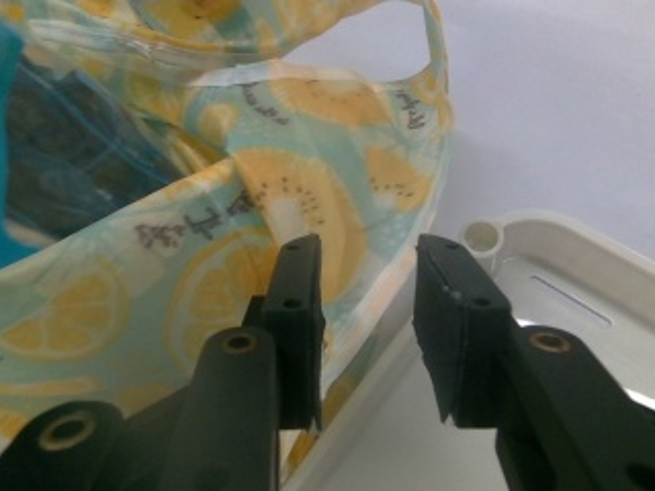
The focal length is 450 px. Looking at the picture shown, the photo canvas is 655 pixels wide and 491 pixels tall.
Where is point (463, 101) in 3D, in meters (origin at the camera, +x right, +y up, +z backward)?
(0.071, 0.075, -0.231)

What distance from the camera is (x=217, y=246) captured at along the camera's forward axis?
11.7cm

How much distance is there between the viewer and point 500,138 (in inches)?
8.62

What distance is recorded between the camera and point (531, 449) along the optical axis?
0.064m

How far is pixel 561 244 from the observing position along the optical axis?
173mm

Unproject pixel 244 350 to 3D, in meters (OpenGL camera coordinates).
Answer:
(-0.013, -0.016, -0.069)

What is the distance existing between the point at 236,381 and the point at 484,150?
0.634 feet

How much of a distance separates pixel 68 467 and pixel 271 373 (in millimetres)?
26

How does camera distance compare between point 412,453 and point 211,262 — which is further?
point 412,453

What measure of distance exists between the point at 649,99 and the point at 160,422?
0.244 metres

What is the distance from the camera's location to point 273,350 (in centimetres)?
6.9

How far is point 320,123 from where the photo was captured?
5.47 inches

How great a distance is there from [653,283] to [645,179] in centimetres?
6.4

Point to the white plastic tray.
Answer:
(615, 297)

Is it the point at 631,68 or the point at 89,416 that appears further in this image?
the point at 631,68

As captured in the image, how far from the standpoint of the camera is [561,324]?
183 mm

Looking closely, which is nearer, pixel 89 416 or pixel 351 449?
pixel 89 416

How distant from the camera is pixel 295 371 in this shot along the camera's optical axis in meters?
0.076
